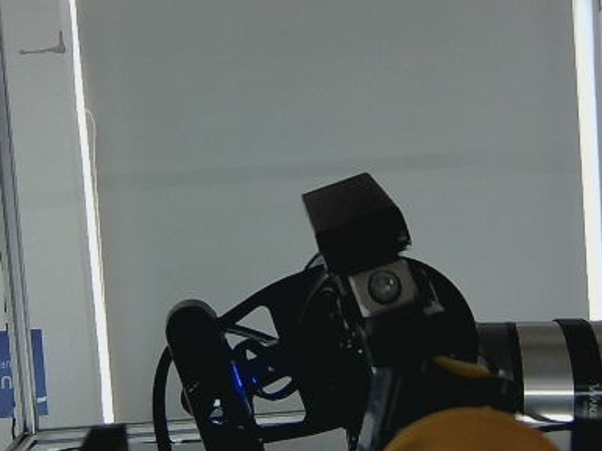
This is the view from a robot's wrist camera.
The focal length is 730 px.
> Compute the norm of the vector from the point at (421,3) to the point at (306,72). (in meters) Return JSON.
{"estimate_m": 0.446}
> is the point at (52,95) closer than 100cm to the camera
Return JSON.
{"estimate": false}
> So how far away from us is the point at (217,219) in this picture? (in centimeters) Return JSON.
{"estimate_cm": 245.5}
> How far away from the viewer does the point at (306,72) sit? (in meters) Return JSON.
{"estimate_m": 2.397}
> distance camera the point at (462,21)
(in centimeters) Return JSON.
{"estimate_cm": 238.6}
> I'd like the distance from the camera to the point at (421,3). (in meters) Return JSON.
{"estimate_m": 2.375}
